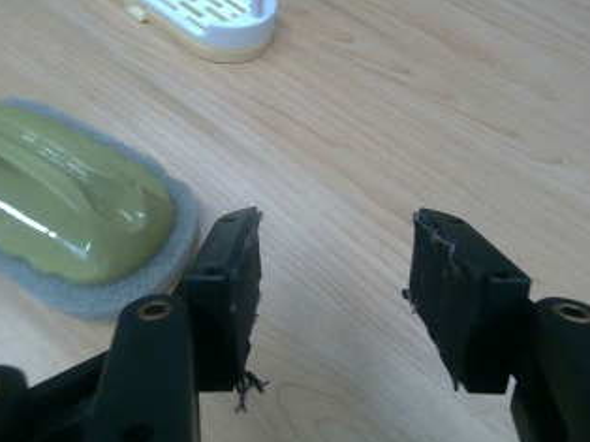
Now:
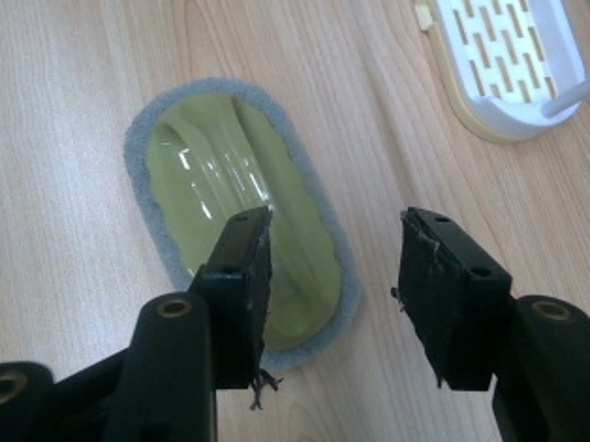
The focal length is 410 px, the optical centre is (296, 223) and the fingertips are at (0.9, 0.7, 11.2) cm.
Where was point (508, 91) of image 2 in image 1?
[219, 6]
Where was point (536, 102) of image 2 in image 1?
[245, 8]
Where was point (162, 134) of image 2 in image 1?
out of view
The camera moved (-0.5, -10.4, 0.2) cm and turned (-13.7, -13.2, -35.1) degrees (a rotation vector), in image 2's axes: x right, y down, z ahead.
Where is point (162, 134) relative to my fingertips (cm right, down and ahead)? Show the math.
Match in image 1: out of view, so can't triangulate
Depth ≈ 17.3 cm
Right of the camera = (x − centre x) × depth / focal length = (162 − 296) × 17.3 / 410 = -5.7 cm
Down from the camera = (y − centre y) × depth / focal length = (134 − 223) × 17.3 / 410 = -3.8 cm
Offset = (right, down, depth) − fingertips = (-5.7, -3.8, 17.3) − (0.9, 0.7, 11.2) = (-6.6, -4.5, 6.1) cm
Would the fingertips close on that exact spot? no
